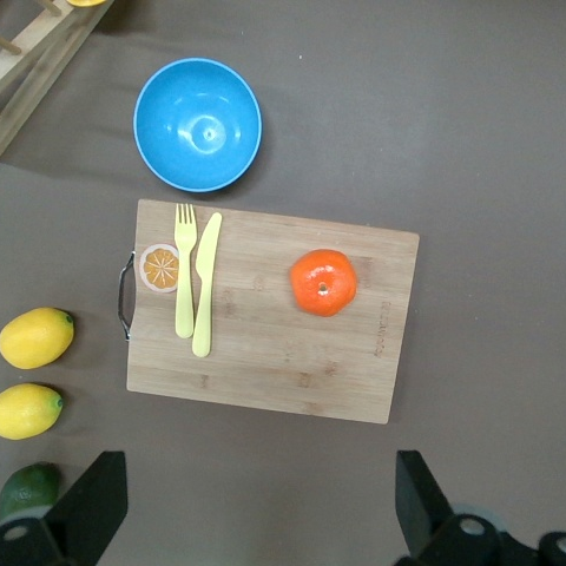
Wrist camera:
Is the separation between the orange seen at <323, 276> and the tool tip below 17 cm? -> No.
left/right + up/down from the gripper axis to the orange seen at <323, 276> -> 4.3 cm to the right / 4.6 cm up.
